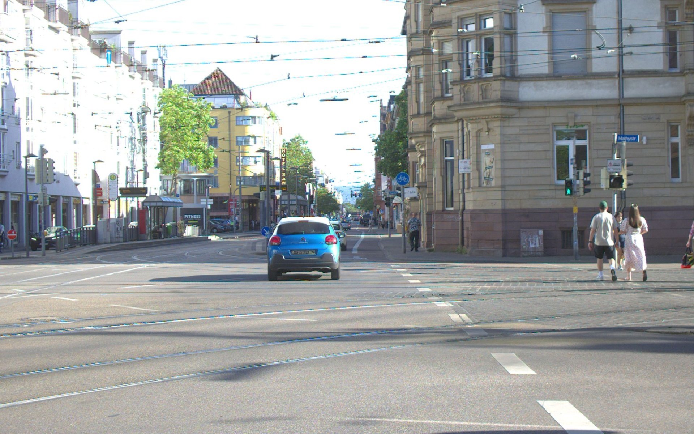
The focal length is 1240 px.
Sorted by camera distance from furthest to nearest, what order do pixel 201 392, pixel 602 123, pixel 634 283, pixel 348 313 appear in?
pixel 602 123, pixel 634 283, pixel 348 313, pixel 201 392

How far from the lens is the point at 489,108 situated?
1744 inches

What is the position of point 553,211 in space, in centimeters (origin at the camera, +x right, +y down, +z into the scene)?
(745, -4, 4417)

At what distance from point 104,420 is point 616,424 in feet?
12.5

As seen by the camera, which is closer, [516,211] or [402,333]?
[402,333]

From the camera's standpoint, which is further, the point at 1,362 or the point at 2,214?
the point at 2,214

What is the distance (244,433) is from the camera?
8852mm

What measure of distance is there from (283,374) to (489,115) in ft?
110

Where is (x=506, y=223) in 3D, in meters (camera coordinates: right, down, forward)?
(5.79, 0.38, 44.40)

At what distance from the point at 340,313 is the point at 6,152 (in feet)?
187

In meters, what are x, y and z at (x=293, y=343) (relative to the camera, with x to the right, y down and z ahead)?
(-0.61, 1.54, 14.69)

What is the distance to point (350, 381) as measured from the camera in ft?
37.5

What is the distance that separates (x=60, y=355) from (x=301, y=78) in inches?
830

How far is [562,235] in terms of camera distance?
44.1m

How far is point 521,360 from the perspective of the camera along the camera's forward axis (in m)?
12.9

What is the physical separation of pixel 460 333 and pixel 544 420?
668 cm

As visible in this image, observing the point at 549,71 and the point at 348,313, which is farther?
the point at 549,71

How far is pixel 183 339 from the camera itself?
15.4 meters

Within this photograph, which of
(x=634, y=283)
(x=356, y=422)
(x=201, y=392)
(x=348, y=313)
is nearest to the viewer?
(x=356, y=422)

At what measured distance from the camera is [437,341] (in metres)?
14.9

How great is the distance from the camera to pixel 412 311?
19.6 metres

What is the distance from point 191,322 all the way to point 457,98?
1361 inches

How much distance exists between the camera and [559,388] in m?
11.1
